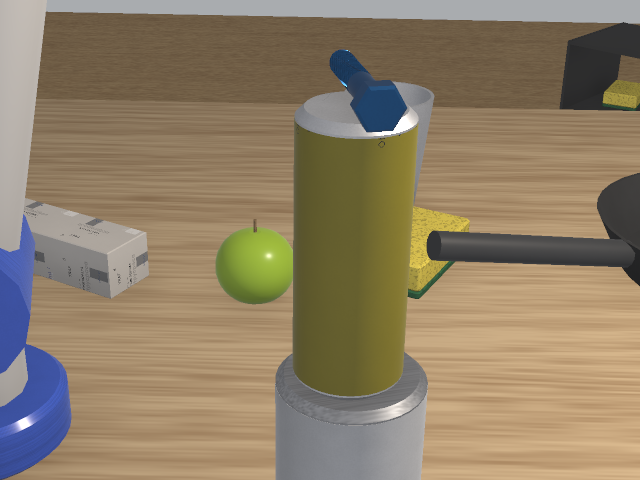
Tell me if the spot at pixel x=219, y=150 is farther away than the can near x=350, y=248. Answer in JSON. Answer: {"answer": true}
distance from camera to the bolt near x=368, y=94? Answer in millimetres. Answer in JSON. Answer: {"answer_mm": 388}
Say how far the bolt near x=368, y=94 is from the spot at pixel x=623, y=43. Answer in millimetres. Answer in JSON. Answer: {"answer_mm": 1759}
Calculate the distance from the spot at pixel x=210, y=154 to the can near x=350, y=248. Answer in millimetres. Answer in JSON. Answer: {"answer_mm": 657}
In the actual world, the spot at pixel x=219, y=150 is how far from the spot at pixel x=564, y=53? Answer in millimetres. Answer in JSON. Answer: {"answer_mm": 3966}
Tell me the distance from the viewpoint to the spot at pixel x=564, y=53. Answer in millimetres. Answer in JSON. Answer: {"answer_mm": 4747}
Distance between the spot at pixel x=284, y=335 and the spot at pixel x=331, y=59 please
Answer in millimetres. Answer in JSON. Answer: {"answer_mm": 317}
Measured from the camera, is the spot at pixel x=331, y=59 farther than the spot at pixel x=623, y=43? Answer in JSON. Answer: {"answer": false}
